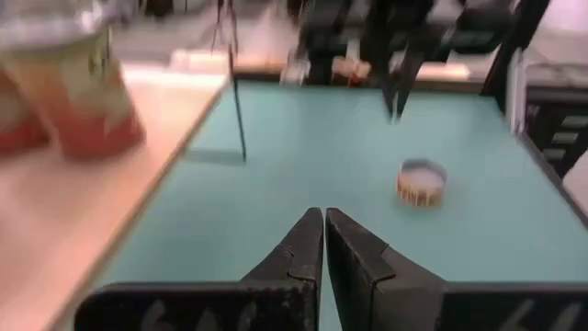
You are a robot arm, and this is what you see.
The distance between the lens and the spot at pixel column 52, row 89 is 196 millimeters.
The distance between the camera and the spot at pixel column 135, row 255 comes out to 342 millimeters.
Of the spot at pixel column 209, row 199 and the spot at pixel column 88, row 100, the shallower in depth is the spot at pixel column 88, row 100.
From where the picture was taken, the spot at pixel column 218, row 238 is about 360 millimeters away.
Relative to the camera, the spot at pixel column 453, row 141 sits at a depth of 506 millimeters.
